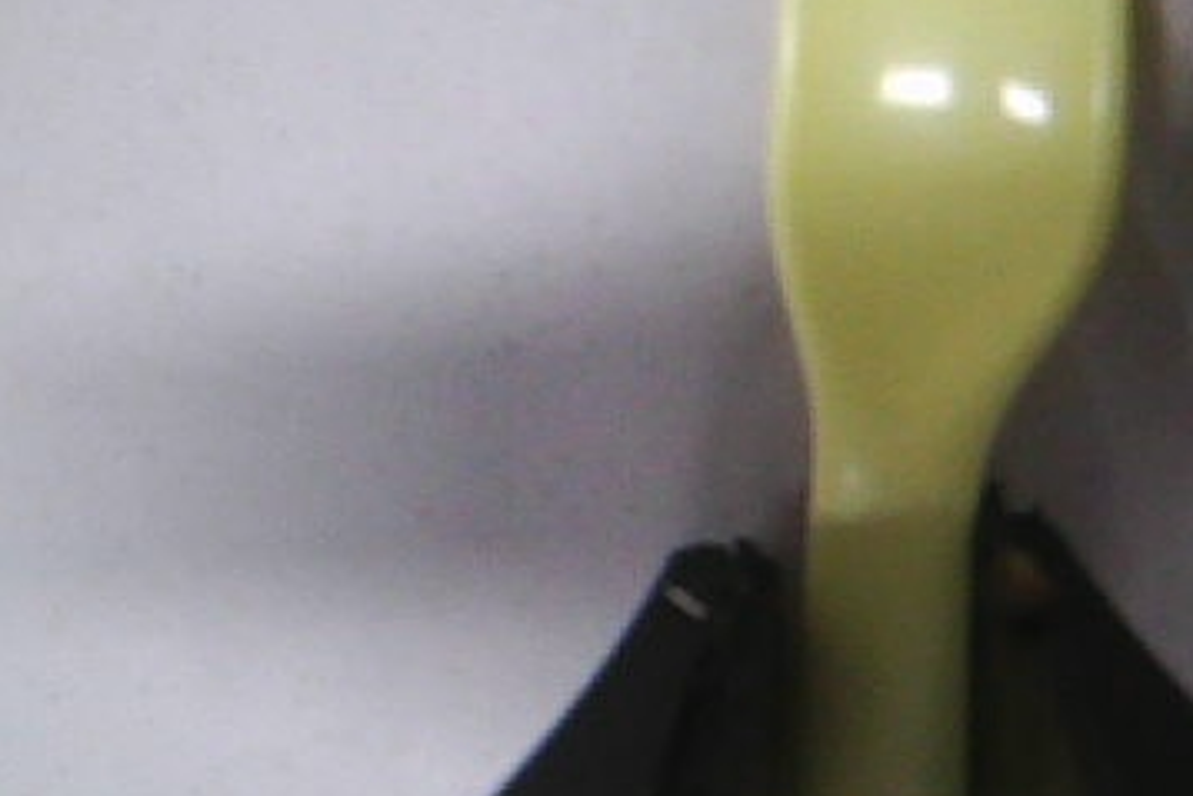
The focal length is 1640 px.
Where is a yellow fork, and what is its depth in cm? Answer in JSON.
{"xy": [954, 41], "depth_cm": 10.8}
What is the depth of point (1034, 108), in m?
0.11
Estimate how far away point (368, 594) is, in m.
0.13
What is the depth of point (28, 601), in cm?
13.6
